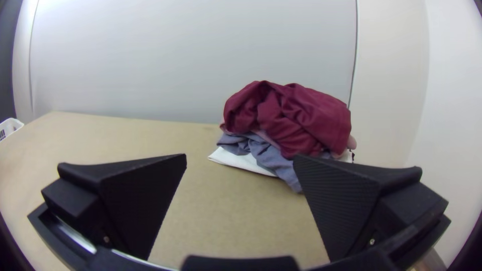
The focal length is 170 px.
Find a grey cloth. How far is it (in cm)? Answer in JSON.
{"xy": [241, 144], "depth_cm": 33.7}
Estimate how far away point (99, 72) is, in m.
0.504
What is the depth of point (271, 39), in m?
0.564
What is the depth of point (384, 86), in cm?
66.4
